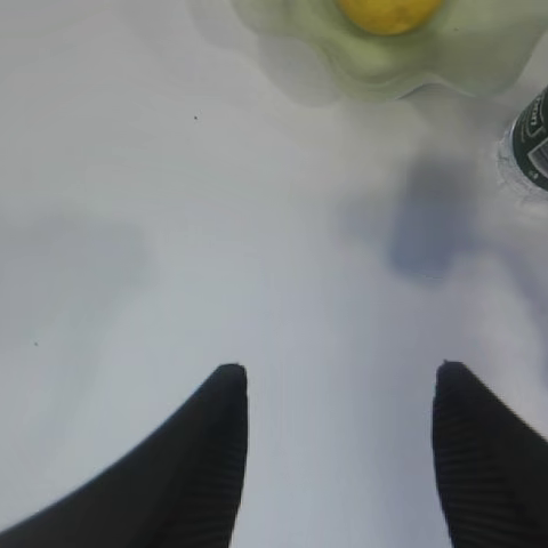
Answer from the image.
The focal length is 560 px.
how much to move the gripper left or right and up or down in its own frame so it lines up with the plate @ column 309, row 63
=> Move the gripper 0.7in left and 2.3in up.
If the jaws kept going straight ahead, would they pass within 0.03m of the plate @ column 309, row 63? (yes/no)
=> no
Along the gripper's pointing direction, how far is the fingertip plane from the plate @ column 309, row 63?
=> About 10.9in along the axis.
